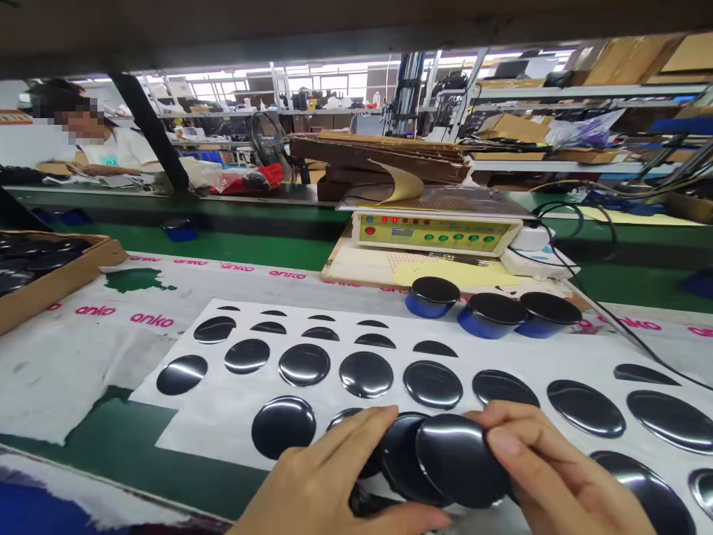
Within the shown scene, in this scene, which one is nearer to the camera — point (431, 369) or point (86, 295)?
point (431, 369)

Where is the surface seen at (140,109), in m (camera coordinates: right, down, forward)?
(-0.593, -0.574, 0.570)

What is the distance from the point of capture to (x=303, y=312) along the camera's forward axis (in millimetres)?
316

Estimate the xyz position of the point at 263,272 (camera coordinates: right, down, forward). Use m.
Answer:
(-0.162, 0.012, 0.387)

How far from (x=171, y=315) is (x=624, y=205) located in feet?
3.91

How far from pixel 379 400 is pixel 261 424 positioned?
0.371 feet

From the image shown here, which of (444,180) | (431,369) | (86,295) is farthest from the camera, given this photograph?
(444,180)

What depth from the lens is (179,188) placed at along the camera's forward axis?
0.74 m

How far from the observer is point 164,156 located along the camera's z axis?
658 millimetres

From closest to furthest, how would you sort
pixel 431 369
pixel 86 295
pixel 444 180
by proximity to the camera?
pixel 431 369 < pixel 86 295 < pixel 444 180

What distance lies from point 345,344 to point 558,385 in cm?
22.0

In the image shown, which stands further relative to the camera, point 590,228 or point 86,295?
point 590,228

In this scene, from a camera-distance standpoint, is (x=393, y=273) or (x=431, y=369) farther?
(x=393, y=273)

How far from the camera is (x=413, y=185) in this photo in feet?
1.35

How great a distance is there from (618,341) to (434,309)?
218 millimetres

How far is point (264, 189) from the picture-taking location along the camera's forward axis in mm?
789

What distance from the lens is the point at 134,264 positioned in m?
0.39

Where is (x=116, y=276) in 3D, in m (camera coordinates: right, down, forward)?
(-0.425, 0.022, 0.366)

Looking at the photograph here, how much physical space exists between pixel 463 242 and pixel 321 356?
33.2 cm

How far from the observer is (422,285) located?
31.5cm

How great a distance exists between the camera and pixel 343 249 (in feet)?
1.47

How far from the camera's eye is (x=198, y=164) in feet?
2.80

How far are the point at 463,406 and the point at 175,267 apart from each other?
485 mm
